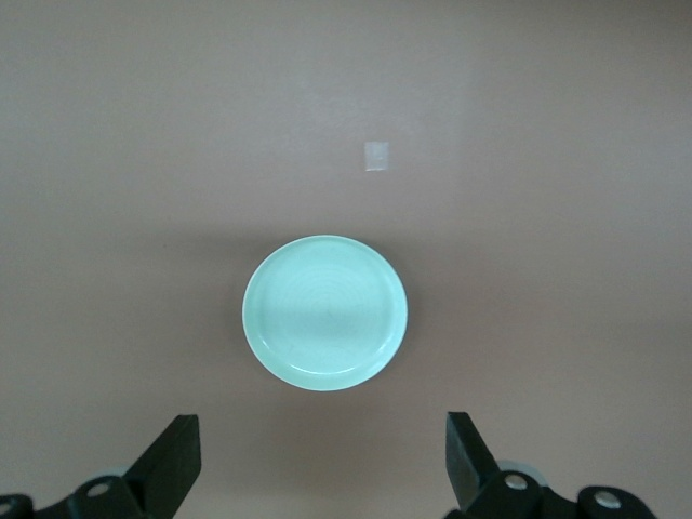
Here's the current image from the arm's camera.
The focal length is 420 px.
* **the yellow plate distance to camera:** not in frame
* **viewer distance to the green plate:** 48.5 centimetres
